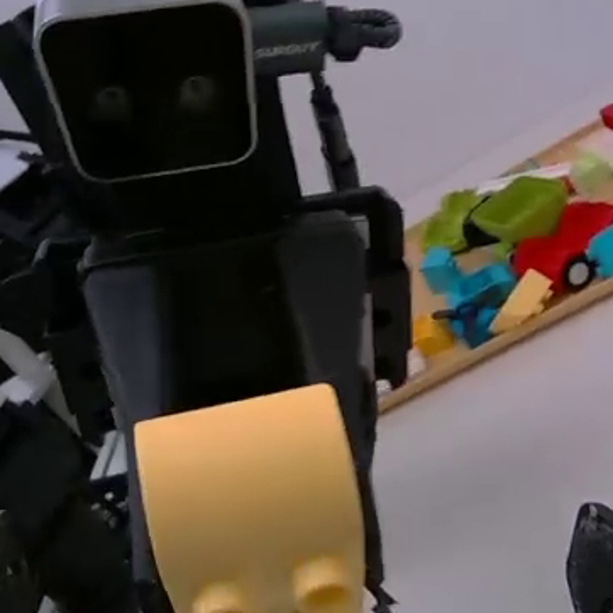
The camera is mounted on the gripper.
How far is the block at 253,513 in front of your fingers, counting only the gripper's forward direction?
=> 7 millimeters
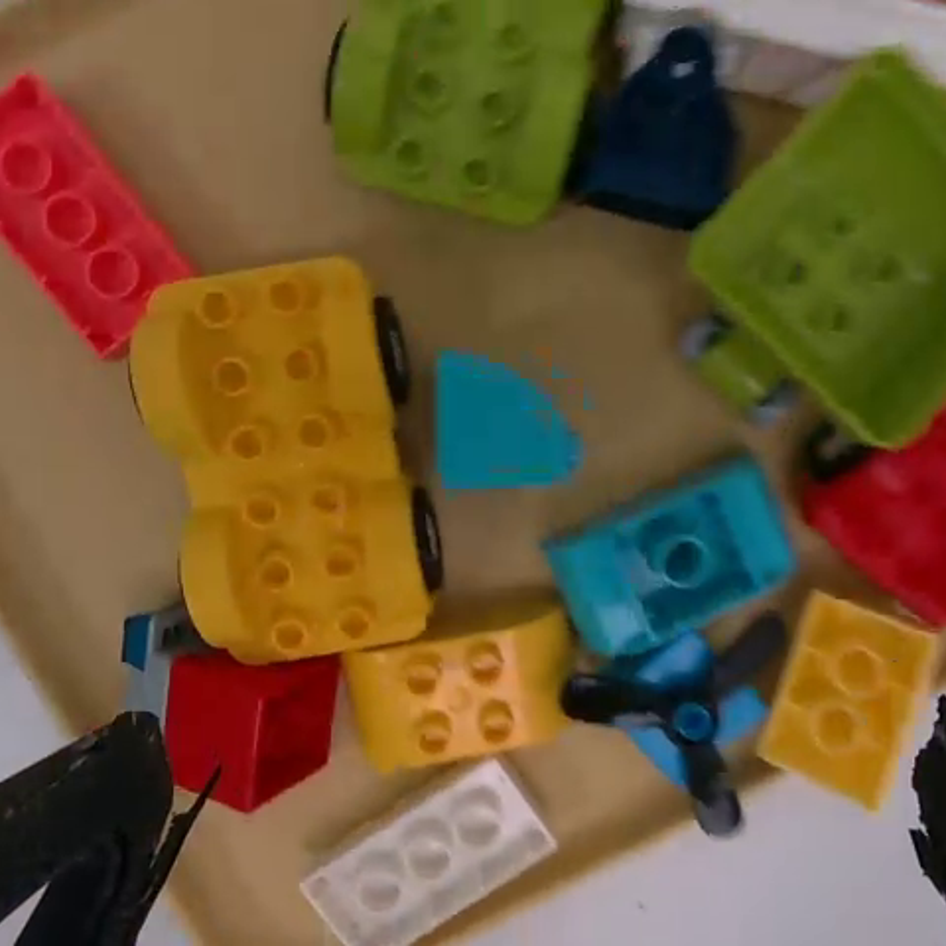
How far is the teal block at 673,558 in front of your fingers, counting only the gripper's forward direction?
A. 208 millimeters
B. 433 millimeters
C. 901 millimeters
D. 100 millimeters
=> D. 100 millimeters
